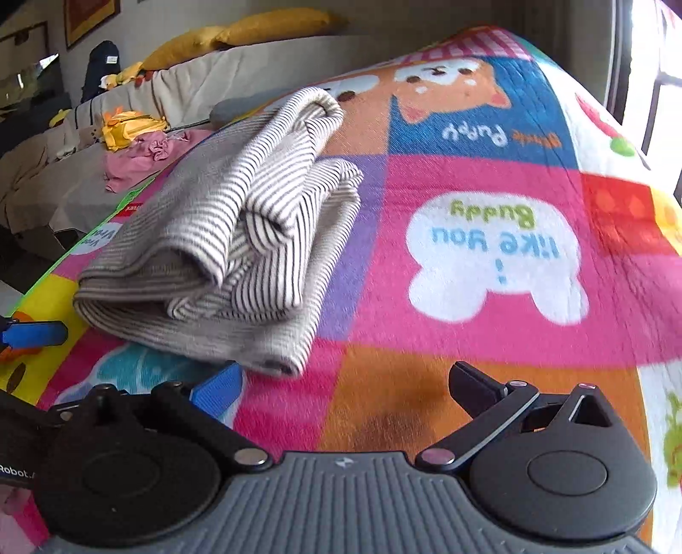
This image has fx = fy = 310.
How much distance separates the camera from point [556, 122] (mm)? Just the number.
249

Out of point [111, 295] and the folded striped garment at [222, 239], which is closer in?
folded striped garment at [222, 239]

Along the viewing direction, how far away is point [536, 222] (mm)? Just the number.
232

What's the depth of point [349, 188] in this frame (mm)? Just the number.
256

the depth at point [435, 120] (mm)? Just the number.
281

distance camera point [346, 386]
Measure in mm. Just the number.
157

